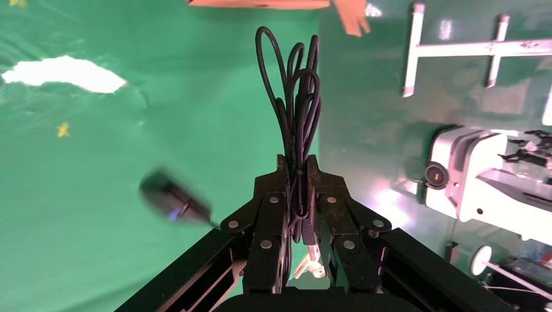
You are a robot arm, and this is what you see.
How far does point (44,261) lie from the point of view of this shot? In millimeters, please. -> Looks like 325 millimeters.
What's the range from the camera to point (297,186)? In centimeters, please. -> 14.9 centimeters or so.
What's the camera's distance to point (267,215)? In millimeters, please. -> About 102 millimeters.
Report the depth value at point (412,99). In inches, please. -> Around 22.4 inches.
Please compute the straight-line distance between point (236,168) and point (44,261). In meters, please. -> It comes to 0.251 meters.
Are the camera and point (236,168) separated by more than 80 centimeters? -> No
